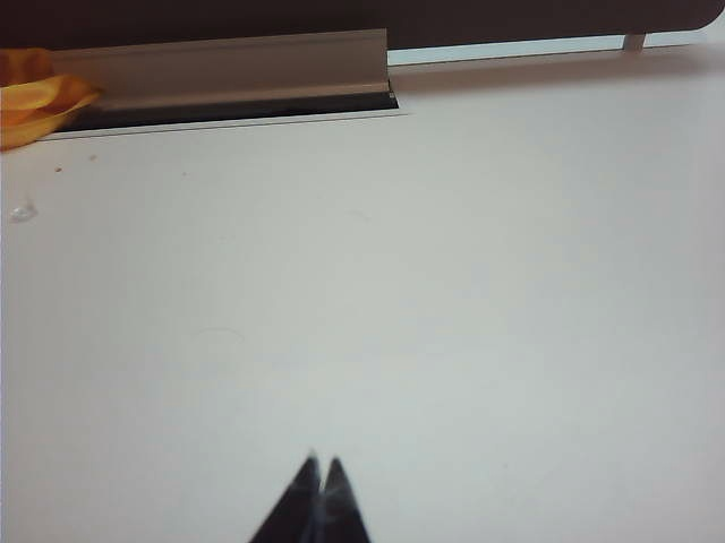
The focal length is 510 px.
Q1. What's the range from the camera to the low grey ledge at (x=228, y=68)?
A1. 0.573 meters from the camera.

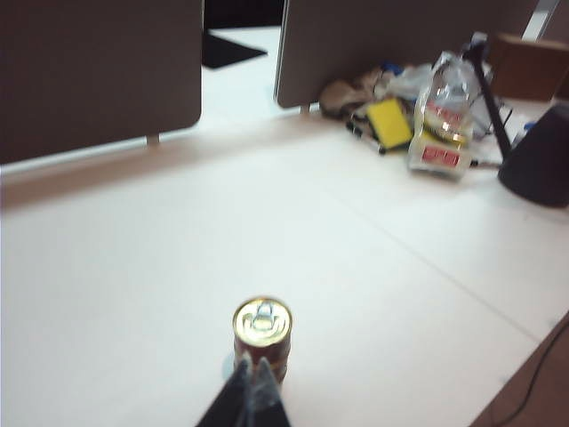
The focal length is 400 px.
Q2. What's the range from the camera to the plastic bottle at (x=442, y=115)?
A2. 0.857 meters from the camera.

